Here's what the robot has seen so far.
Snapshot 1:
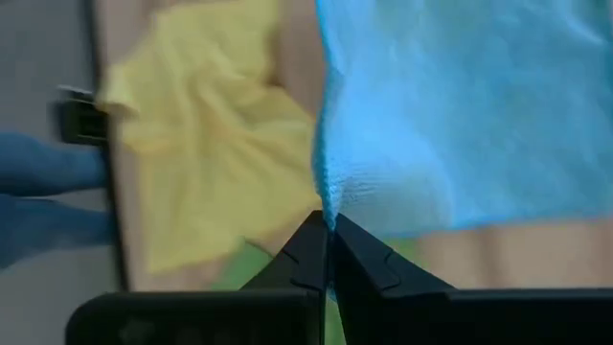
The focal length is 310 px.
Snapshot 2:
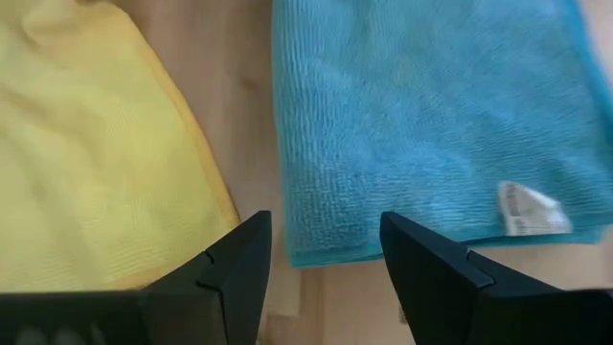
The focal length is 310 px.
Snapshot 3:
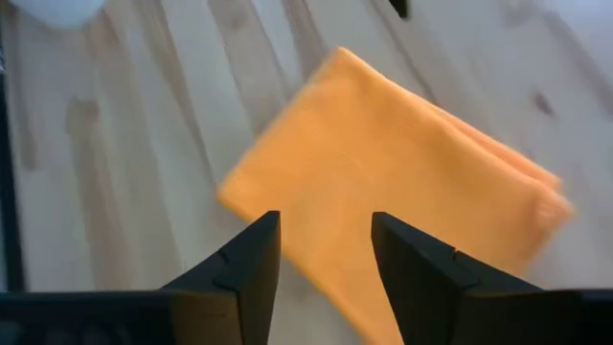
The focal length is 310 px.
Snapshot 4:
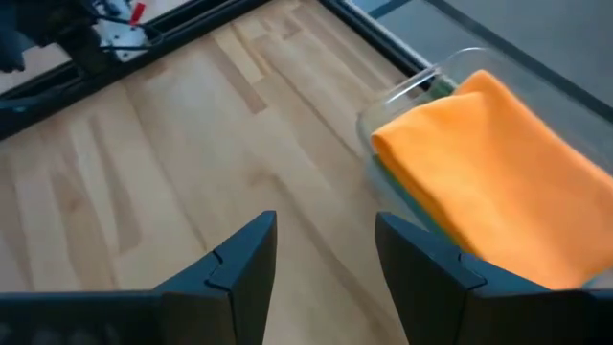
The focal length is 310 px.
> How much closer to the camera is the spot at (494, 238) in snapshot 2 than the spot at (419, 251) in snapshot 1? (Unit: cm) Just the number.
18.8
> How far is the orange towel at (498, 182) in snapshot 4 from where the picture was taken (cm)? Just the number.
28.3
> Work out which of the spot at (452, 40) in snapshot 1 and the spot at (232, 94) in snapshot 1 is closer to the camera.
spot at (452, 40) in snapshot 1
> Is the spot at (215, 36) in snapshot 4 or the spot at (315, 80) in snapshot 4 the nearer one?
spot at (315, 80) in snapshot 4
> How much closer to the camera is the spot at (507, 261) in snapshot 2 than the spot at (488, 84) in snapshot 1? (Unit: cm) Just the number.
14.7
